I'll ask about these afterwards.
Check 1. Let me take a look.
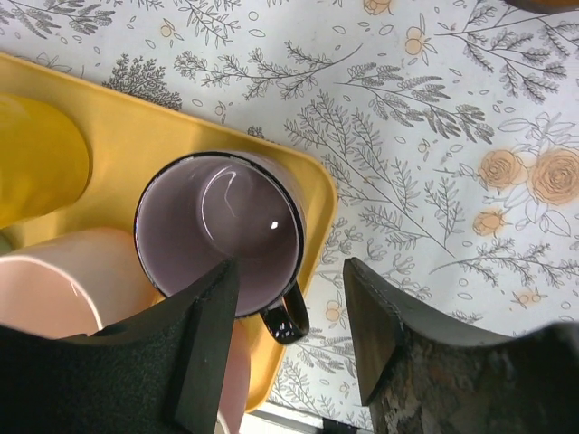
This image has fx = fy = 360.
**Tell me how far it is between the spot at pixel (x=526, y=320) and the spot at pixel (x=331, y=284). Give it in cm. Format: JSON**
{"answer_cm": 15.3}

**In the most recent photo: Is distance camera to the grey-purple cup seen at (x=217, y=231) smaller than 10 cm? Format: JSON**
{"answer": false}

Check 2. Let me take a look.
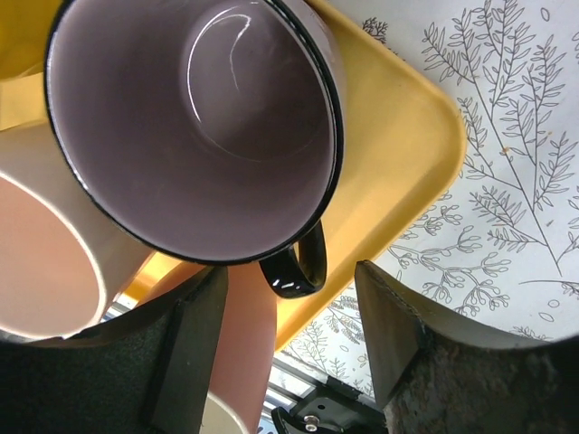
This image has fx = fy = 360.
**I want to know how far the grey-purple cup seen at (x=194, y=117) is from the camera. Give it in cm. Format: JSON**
{"answer_cm": 17.6}

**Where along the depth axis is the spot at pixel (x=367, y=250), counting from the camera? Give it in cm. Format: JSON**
{"answer_cm": 20.6}

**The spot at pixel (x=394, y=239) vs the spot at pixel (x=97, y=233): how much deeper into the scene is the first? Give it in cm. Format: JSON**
{"answer_cm": 6.0}

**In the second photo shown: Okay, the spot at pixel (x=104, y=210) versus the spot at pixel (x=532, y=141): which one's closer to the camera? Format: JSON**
{"answer": "spot at pixel (x=104, y=210)"}

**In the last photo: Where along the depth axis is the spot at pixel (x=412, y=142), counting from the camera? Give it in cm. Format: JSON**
{"answer_cm": 17.5}

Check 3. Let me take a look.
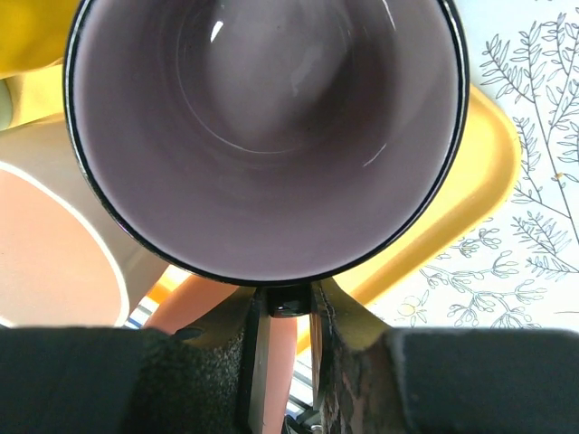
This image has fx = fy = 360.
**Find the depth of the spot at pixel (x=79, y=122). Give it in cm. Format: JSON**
{"answer_cm": 7.9}

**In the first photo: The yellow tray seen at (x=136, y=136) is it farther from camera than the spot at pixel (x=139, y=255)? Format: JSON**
{"answer": true}

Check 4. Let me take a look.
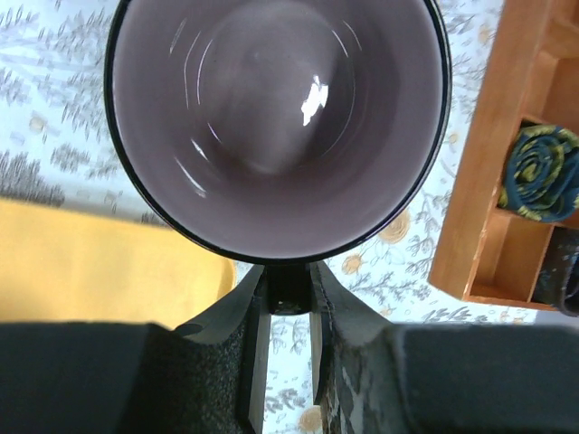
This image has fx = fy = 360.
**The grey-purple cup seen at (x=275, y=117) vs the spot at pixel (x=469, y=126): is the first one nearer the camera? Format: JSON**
{"answer": true}

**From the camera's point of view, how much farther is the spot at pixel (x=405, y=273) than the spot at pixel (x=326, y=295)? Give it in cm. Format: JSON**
{"answer_cm": 25.7}

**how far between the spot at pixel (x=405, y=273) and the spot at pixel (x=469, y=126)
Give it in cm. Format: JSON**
{"answer_cm": 15.9}

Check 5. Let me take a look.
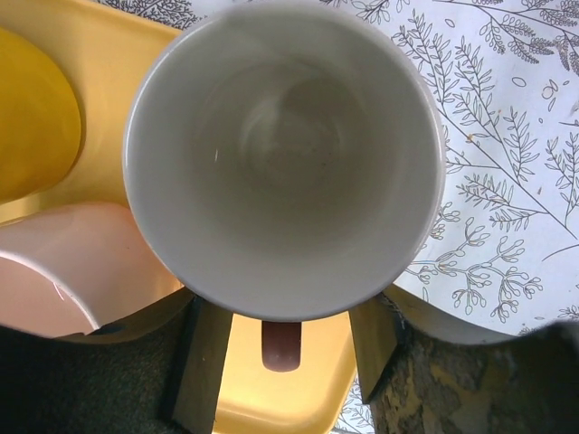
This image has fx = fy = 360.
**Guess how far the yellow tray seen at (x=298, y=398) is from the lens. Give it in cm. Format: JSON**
{"answer_cm": 22.7}

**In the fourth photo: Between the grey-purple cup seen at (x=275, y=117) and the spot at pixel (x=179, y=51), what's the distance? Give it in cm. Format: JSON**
{"answer_cm": 4.2}

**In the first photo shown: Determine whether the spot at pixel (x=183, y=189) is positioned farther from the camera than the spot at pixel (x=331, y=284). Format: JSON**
{"answer": false}

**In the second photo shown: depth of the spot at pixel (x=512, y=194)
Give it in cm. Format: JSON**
{"answer_cm": 18.4}

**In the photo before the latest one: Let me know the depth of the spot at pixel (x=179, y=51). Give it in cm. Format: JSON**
{"answer_cm": 11.4}

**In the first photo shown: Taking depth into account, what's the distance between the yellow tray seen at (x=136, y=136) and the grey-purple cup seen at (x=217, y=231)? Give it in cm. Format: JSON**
{"answer_cm": 9.2}

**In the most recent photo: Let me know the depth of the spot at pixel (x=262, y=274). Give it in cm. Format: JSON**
{"answer_cm": 10.2}

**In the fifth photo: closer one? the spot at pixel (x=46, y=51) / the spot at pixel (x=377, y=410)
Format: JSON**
{"answer": "spot at pixel (x=377, y=410)"}

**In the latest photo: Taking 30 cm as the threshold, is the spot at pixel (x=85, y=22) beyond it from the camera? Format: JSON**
{"answer": false}

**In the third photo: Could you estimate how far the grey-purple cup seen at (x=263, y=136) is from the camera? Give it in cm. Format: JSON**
{"answer_cm": 14.9}

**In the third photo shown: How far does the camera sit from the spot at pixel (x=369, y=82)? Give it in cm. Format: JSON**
{"answer_cm": 12.3}

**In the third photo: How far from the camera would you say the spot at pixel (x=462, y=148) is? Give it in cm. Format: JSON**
{"answer_cm": 16.1}

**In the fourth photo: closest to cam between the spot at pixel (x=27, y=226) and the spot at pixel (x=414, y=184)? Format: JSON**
{"answer": "spot at pixel (x=414, y=184)"}

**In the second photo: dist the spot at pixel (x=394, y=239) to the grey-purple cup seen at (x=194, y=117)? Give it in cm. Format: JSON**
{"answer_cm": 12.2}

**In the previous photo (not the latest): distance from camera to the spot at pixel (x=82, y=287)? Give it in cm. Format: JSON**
{"answer_cm": 25.6}

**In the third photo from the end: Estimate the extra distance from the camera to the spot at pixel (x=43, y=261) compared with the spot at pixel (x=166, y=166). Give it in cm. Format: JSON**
{"answer_cm": 5.7}

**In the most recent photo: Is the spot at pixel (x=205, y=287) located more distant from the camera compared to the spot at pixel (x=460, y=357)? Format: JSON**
{"answer": true}

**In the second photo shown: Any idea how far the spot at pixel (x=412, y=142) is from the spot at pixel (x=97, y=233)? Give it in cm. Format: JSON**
{"answer_cm": 14.6}

